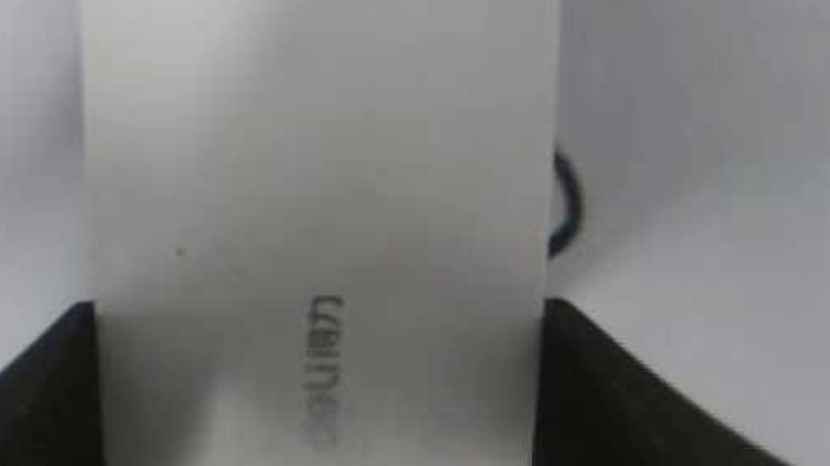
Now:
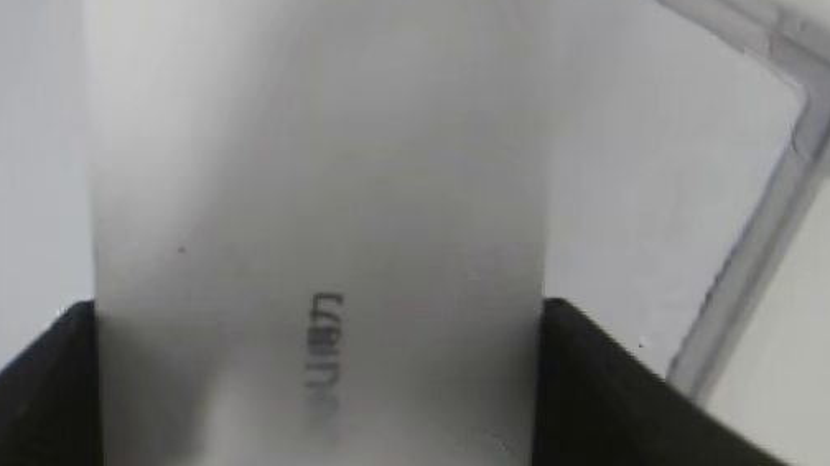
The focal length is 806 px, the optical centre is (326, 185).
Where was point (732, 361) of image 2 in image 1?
out of view
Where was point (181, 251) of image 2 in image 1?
moved
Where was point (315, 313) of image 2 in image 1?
moved
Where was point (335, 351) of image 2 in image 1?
moved
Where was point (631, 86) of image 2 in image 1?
out of view
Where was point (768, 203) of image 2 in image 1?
out of view
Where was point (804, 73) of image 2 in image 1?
out of view
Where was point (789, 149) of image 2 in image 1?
out of view
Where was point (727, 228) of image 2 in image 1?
out of view
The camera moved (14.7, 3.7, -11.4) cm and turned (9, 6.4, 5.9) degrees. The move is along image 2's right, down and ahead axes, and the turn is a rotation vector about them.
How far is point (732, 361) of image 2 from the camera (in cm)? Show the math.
Same point in image 1: out of view, so can't triangulate
Depth ≈ 30.5 cm
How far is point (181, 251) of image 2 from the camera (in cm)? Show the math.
Same point in image 1: it moved, so can't triangulate
Depth ≈ 10.5 cm
